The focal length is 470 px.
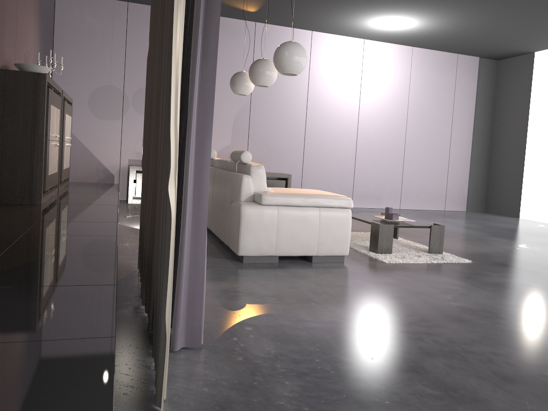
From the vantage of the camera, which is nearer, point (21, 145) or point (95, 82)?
point (21, 145)

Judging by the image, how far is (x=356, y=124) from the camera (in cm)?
845

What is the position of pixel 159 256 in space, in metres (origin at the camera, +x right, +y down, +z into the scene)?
(-0.41, 0.27, 1.70)

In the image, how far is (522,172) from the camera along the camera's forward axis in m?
8.66

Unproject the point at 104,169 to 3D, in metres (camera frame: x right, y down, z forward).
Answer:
(-2.57, -0.18, 7.20)

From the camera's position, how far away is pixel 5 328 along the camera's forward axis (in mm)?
1305

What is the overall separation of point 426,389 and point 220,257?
2.23 m

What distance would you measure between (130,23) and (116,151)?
194 cm

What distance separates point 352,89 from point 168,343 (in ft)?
24.2

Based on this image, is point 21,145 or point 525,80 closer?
point 21,145

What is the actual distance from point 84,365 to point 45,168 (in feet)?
10.7

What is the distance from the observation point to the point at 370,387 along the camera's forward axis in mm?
1742

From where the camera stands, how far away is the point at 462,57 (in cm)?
904

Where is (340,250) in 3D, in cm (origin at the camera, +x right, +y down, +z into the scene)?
(54, 55, 381)

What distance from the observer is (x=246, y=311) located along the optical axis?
2492mm

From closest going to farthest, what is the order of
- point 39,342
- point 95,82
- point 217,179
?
point 39,342 → point 217,179 → point 95,82

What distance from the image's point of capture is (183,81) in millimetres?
2267

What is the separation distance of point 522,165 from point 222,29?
5871 millimetres

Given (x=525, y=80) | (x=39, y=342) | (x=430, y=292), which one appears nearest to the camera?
(x=39, y=342)

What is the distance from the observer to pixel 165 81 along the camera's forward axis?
5.81 ft

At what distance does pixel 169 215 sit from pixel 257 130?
21.3ft

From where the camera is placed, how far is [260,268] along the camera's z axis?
11.4 feet

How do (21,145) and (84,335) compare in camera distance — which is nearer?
(84,335)
